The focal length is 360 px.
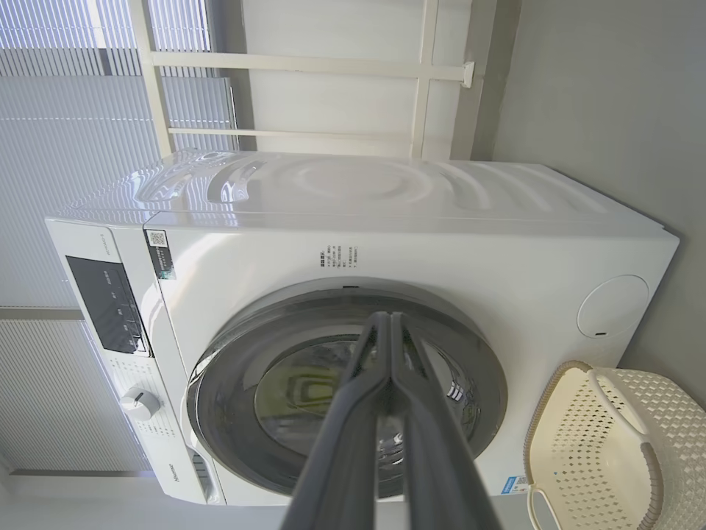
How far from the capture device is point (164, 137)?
1034mm

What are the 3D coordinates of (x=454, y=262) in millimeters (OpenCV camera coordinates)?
(121, -3, 423)

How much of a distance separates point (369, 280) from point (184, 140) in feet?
3.094

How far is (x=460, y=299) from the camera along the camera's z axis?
450 millimetres

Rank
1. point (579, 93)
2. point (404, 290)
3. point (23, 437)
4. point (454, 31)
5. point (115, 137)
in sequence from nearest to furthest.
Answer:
point (404, 290) → point (579, 93) → point (454, 31) → point (115, 137) → point (23, 437)

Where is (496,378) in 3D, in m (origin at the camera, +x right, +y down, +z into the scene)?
(0.192, 0.152, 0.468)

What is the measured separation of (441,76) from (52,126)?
117.3cm

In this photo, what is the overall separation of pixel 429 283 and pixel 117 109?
1143mm

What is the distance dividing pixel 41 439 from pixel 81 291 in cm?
199.2

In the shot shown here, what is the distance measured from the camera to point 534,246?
41.2 cm

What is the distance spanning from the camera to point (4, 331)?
1.487 metres

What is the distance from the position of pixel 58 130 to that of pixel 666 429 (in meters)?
1.569

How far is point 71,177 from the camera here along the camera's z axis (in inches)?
47.02

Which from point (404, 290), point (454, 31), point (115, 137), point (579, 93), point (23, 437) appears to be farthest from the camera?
point (23, 437)

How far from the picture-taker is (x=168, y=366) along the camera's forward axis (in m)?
0.513

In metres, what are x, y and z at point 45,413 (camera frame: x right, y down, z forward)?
(-1.432, 0.693, 1.723)

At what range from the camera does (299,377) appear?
0.515 meters

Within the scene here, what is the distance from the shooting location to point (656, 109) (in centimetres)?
46.2

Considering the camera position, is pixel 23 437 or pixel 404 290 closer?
pixel 404 290

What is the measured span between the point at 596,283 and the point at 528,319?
0.097 meters

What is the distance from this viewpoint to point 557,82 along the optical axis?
2.306ft

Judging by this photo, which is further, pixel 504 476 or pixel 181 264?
pixel 504 476

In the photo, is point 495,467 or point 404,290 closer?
point 404,290
